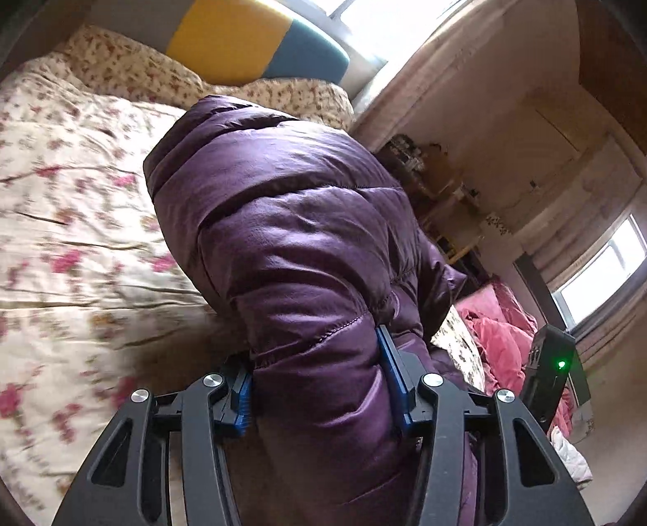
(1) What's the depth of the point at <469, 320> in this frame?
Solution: 78.7 centimeters
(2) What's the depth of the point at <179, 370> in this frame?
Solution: 14.9 centimeters
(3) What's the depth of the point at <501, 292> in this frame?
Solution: 163.5 centimeters
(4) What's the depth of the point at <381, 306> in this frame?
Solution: 10.5 centimeters
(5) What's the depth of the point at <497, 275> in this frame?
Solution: 212.5 centimeters
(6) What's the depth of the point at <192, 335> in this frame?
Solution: 17.3 centimeters
